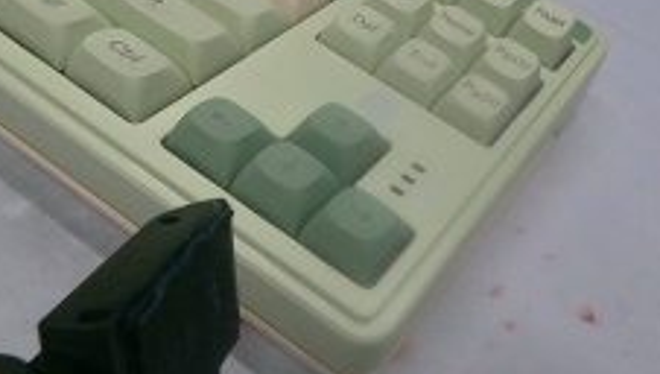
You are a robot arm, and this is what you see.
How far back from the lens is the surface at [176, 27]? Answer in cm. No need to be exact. 16 cm.
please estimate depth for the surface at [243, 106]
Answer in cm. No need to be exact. 16 cm.
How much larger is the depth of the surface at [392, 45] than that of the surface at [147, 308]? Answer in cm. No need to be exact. 11 cm.
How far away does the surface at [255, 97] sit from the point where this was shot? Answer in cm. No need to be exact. 16 cm.
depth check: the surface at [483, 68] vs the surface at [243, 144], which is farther The surface at [483, 68].
